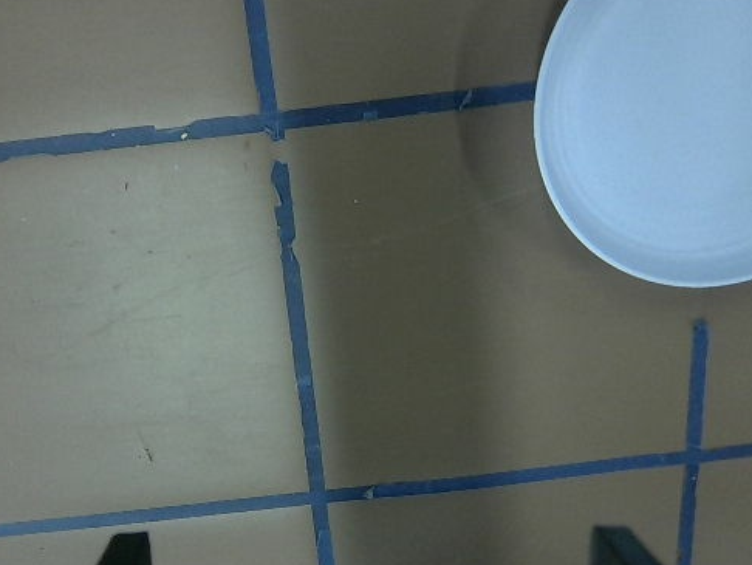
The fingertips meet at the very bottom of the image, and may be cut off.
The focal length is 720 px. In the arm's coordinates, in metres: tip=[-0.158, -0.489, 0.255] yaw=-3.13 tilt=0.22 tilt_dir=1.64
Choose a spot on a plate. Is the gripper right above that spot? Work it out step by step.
Plate: pixel (667, 93)
Going straight down, the gripper lands at: (324, 242)
Error right in the picture ≈ 0.185 m
Error up in the picture ≈ 0.082 m
Picture right, in the arm's axes = (cos(yaw), sin(yaw)) = (cos(-3.13), sin(-3.13)) = (-1.000, -0.012)
Picture up, in the arm's axes = (-sin(yaw), cos(yaw)) = (0.012, -1.000)
Move = error right × picture right + error up × picture up = 0.185 × (-1.000, -0.012) + 0.082 × (0.012, -1.000) = (-0.184, -0.084) m
Target = tip + move = (-0.158, -0.489) + (-0.184, -0.084) = (-0.342, -0.573) m
Length of the move = √((-0.184)² + (-0.084)²) = 0.202 m
Lined up (within 0.02 m)? 0.202 ≥ 0.02, so no
